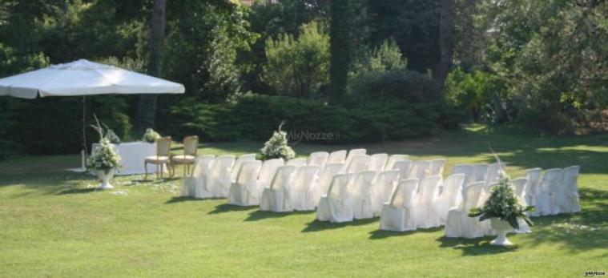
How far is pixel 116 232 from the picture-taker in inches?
506

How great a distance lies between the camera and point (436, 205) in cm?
1369

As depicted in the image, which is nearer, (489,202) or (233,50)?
(489,202)

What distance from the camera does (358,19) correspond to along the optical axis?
41125mm

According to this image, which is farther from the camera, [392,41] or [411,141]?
[392,41]

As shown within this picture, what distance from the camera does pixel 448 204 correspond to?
45.4 ft

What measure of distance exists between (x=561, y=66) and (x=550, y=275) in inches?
379

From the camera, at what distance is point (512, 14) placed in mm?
19828

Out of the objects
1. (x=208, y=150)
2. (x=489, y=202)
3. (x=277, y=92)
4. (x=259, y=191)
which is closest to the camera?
(x=489, y=202)

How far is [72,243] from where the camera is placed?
1193 centimetres

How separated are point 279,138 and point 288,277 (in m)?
8.48

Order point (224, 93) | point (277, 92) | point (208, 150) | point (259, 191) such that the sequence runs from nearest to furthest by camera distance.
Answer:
point (259, 191) → point (208, 150) → point (224, 93) → point (277, 92)

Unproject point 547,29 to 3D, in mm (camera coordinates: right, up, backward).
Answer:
(5429, 2447, -18375)

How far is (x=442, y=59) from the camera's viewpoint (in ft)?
120

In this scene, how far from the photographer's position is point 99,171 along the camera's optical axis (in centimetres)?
1733

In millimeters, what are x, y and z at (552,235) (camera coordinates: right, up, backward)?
(3816, -1477, -12664)

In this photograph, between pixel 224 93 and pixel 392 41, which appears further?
pixel 392 41

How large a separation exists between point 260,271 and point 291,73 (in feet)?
89.4

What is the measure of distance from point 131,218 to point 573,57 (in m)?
10.1

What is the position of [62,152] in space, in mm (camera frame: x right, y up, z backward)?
(-7396, -418, -25281)

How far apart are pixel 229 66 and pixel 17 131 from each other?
9.01 meters

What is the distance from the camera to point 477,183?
1254 centimetres

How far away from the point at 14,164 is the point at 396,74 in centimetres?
1578
